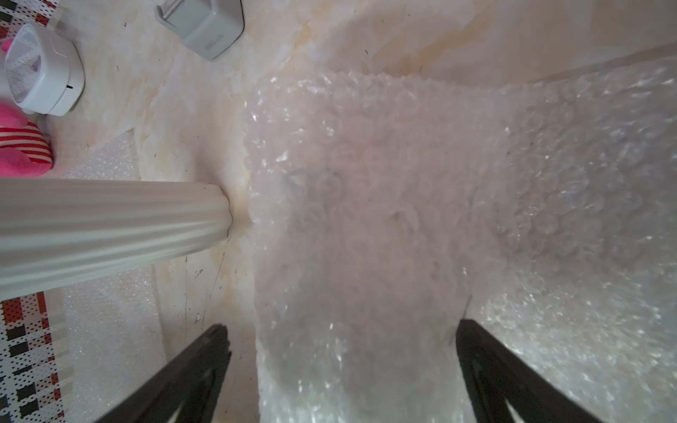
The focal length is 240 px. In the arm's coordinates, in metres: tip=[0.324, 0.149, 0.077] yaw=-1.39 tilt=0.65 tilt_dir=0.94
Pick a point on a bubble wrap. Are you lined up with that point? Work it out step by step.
Bubble wrap: pixel (527, 210)
Going straight down, the gripper lands at: (389, 290)
Error right in the picture: about 0.071 m
Error up in the picture: about 0.050 m
Picture right, in the arm's axes = (cos(yaw), sin(yaw)) = (cos(-1.39), sin(-1.39)) = (0.180, -0.984)
Picture up, in the arm's axes = (-sin(yaw), cos(yaw)) = (0.984, 0.180)
Move = error right * picture right + error up * picture up = 0.071 * (0.180, -0.984) + 0.050 * (0.984, 0.180) = (0.062, -0.061) m
Target = tip + move = (0.324, 0.149) + (0.062, -0.061) = (0.386, 0.088) m
Length of the move = sqrt(0.062^2 + (-0.061)^2) = 0.087 m
Lined up (within 0.02 m)? 0.087 >= 0.02, so no
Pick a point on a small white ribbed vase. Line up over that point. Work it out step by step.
Small white ribbed vase: pixel (81, 231)
Going straight down, the gripper lands at: (389, 290)
Error right in the picture: about -0.143 m
Error up in the picture: about 0.037 m
Picture right, in the arm's axes = (cos(yaw), sin(yaw)) = (cos(-1.39), sin(-1.39)) = (0.180, -0.984)
Picture up, in the arm's axes = (-sin(yaw), cos(yaw)) = (0.984, 0.180)
Move = error right * picture right + error up * picture up = -0.143 * (0.180, -0.984) + 0.037 * (0.984, 0.180) = (0.011, 0.147) m
Target = tip + move = (0.324, 0.149) + (0.011, 0.147) = (0.335, 0.296) m
Length of the move = sqrt(0.011^2 + 0.147^2) = 0.147 m
Lined up before moving (within 0.02 m)? 0.147 >= 0.02, so no
